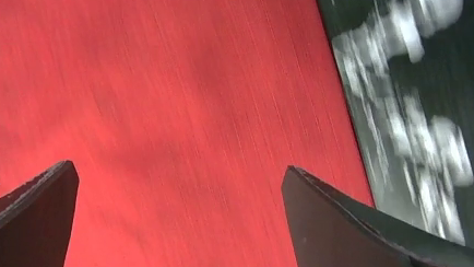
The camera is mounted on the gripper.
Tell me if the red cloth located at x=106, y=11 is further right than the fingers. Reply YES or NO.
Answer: NO
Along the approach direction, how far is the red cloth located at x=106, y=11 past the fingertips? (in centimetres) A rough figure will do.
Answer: Roughly 14 cm.
